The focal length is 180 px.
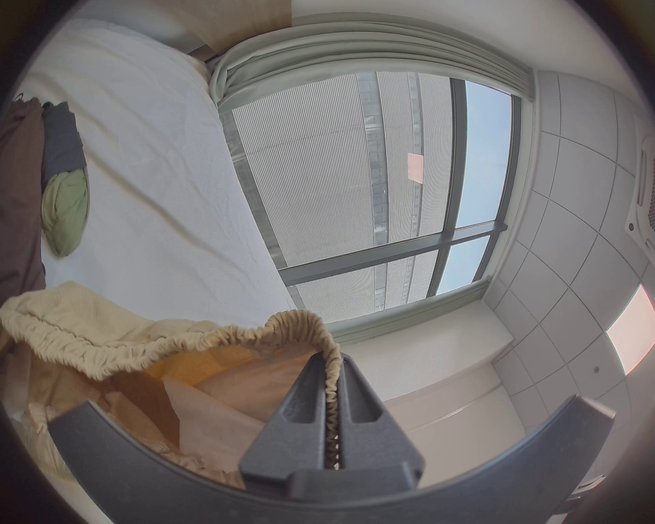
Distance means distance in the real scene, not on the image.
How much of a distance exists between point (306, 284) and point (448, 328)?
1.97m

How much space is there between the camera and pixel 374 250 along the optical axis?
155.3cm

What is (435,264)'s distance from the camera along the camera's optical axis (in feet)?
5.51

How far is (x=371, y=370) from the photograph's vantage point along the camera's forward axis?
1.79 m

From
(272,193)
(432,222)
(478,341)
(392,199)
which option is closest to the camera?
(272,193)

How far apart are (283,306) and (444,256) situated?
1672mm

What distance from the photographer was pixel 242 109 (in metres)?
0.76

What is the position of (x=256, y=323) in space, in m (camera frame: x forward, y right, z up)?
(0.772, -0.332, -0.291)

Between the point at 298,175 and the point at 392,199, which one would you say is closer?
the point at 298,175

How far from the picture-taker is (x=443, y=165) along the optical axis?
1.17 metres

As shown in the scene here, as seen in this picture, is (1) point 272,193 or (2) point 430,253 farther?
(2) point 430,253

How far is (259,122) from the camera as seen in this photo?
836mm

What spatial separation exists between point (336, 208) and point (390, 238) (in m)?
0.58

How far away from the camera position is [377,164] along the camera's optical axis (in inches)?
43.79

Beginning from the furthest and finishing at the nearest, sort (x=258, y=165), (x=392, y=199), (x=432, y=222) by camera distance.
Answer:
(x=432, y=222), (x=392, y=199), (x=258, y=165)

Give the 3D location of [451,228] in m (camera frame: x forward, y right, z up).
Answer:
(1.529, 1.244, 0.333)

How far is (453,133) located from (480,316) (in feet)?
7.77

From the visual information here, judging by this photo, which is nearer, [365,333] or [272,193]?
[272,193]

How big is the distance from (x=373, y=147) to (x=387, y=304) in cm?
154.1

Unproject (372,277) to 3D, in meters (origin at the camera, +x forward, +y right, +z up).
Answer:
(1.590, 0.412, -0.139)

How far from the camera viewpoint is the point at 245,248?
2.827ft

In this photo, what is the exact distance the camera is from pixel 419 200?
1.34 meters

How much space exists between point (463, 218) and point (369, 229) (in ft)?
3.55
